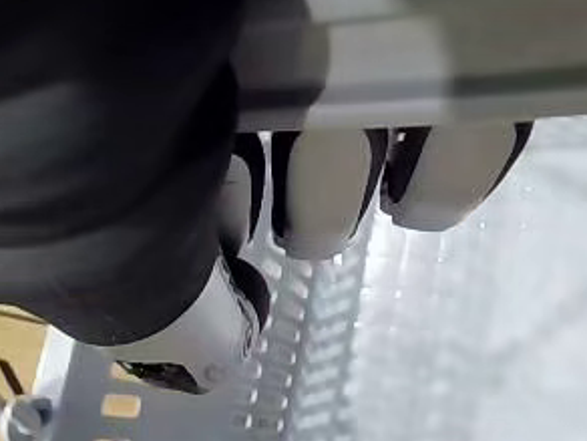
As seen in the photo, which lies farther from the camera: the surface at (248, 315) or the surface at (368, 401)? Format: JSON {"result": "surface at (368, 401)"}
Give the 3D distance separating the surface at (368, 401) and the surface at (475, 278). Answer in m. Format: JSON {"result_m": 0.082}
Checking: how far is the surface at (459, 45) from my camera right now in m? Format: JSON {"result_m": 0.073}
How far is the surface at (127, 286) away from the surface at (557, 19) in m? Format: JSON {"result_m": 0.056}
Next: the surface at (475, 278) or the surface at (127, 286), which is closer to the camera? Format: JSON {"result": "surface at (127, 286)"}
